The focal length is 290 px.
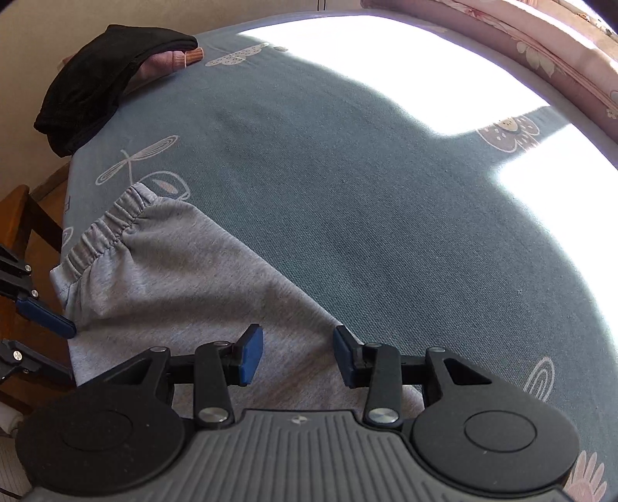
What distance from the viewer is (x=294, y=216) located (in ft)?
0.72

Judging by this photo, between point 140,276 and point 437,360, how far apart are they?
172mm

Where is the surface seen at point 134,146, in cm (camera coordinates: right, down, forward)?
(-21.4, -15.4, 30.5)

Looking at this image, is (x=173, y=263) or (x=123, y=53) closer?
(x=173, y=263)

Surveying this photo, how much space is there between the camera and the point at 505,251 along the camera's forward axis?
0.19m

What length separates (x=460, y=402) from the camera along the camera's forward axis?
0.184 feet

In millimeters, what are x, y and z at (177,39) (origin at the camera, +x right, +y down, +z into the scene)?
(-217, -399, 354)

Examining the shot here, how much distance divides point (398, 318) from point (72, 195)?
1.290 feet

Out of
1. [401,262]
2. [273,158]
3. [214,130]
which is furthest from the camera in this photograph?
[214,130]

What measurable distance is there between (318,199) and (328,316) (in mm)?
103

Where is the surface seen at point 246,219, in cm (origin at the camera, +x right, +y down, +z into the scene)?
(-4.3, -3.7, 22.4)

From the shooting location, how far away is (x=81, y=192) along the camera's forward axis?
279 mm

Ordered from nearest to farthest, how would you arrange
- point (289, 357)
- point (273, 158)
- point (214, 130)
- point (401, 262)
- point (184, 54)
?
1. point (289, 357)
2. point (401, 262)
3. point (273, 158)
4. point (214, 130)
5. point (184, 54)

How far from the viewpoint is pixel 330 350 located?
16.2 centimetres

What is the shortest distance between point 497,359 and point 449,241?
9.5cm

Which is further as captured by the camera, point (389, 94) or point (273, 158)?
point (389, 94)

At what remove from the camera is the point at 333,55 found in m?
0.39

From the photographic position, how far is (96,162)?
30.6cm

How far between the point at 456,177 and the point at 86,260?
0.32 m

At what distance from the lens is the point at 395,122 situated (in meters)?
0.28

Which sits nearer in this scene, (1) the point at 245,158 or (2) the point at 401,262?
(2) the point at 401,262

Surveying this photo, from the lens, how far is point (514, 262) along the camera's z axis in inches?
7.27

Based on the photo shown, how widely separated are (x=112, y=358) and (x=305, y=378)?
129 mm
